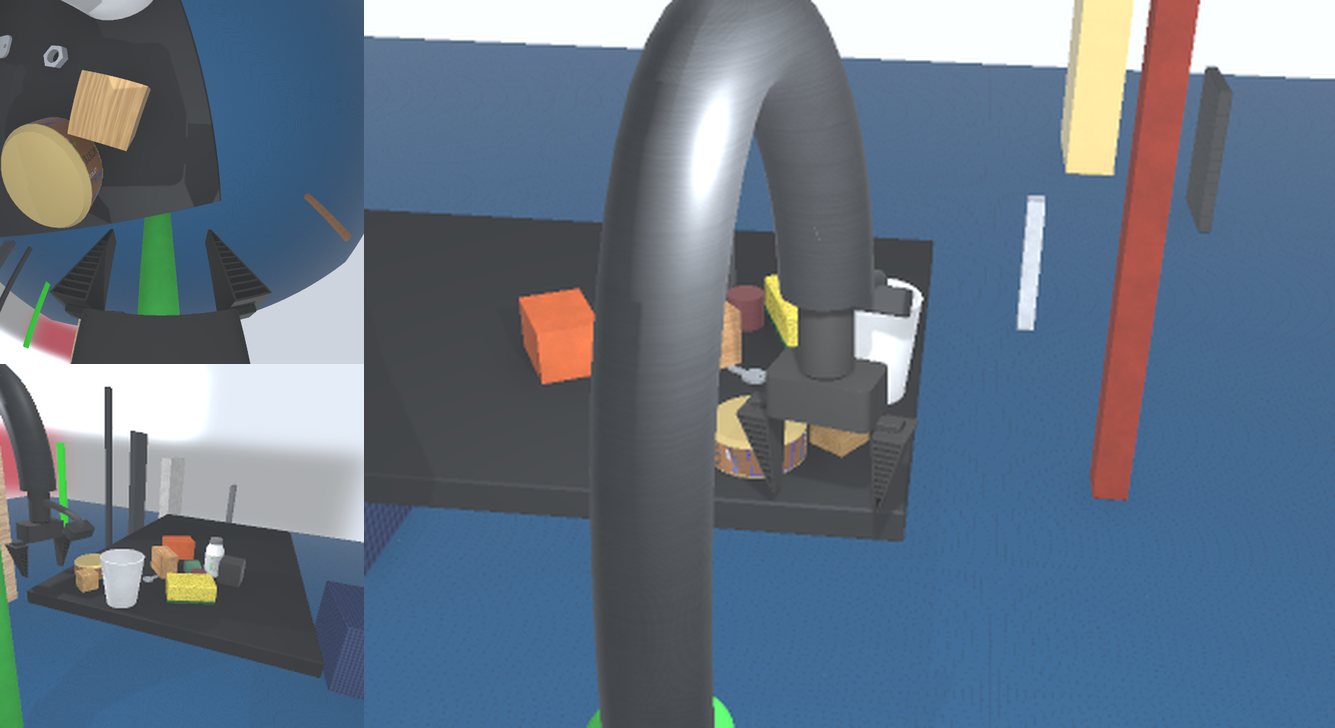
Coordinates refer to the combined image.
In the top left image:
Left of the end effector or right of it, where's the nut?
left
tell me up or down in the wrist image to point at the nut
up
